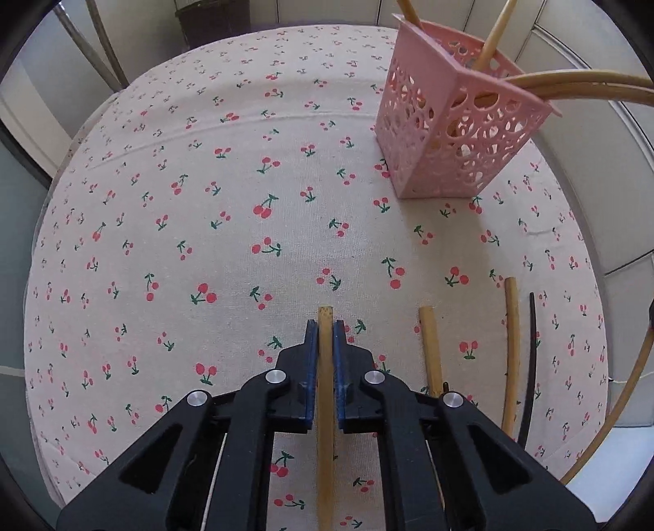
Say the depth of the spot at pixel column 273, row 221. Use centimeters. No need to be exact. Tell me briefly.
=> Approximately 15 centimeters.
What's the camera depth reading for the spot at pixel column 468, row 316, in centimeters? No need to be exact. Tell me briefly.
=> About 13 centimeters.
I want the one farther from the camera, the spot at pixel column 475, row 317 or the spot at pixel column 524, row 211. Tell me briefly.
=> The spot at pixel column 524, row 211 is further.
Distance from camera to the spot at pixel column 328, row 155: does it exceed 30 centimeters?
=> No.
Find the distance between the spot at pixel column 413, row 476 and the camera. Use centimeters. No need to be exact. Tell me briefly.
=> Roughly 4 centimeters.
